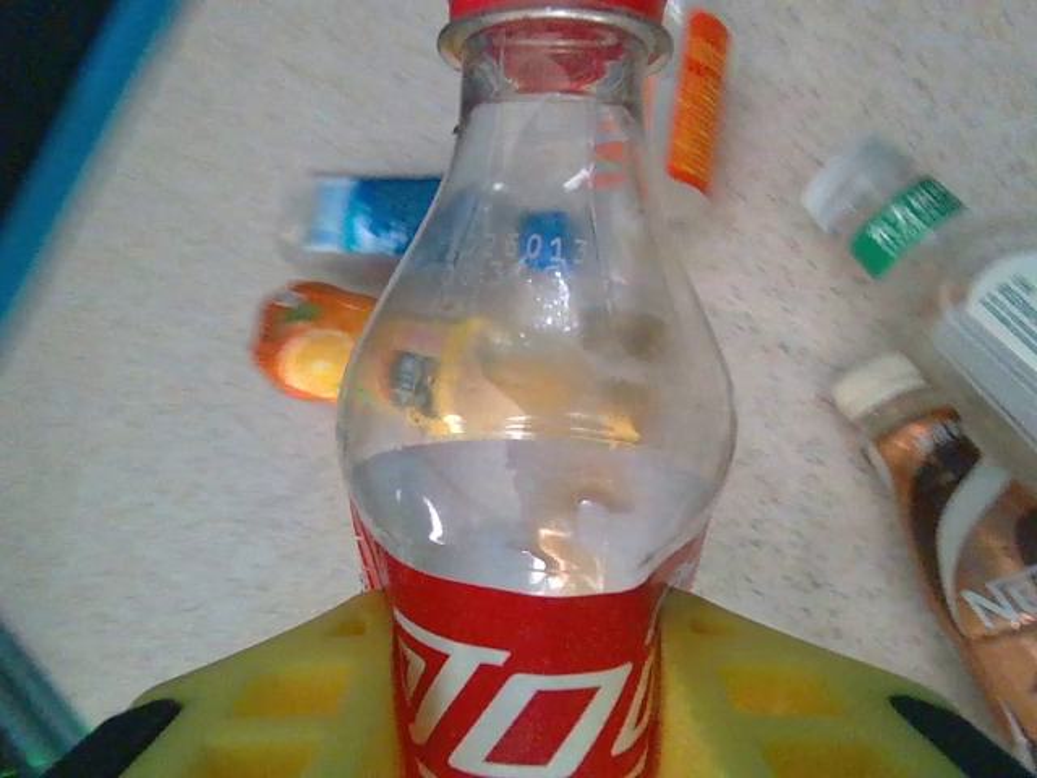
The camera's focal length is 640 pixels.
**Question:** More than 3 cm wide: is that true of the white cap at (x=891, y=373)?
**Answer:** nope

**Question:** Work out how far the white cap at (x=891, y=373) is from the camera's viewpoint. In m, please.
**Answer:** About 0.245 m.

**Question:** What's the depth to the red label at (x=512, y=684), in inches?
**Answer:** 2.6 in, roughly.

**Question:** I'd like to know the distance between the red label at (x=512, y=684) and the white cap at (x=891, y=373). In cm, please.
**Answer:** About 23.3 cm, straight-line.

